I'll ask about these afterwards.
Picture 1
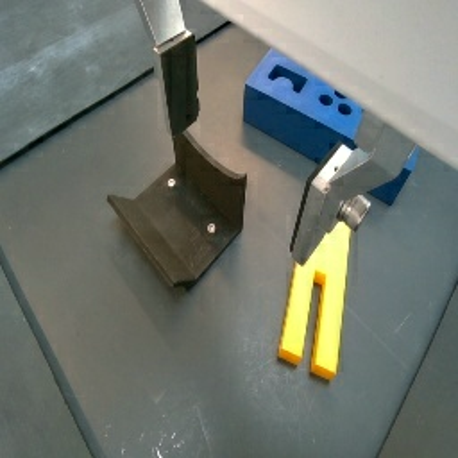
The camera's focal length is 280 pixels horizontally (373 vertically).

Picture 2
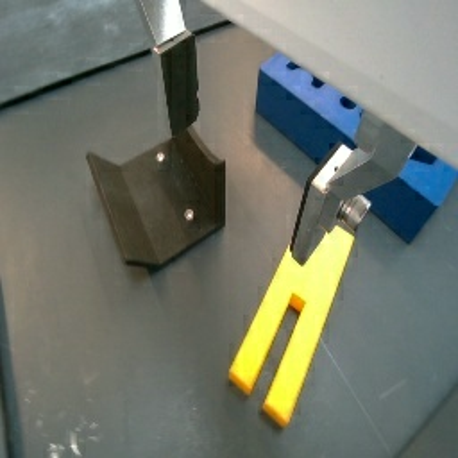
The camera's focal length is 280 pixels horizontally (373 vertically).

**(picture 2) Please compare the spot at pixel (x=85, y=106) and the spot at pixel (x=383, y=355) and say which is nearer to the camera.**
The spot at pixel (x=383, y=355).

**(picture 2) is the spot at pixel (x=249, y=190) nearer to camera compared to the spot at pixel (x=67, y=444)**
No.

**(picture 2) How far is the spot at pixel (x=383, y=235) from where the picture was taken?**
30.3 centimetres.

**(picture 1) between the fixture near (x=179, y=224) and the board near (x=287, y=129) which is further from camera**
The board.

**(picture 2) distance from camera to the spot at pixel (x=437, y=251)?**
29.4 centimetres.

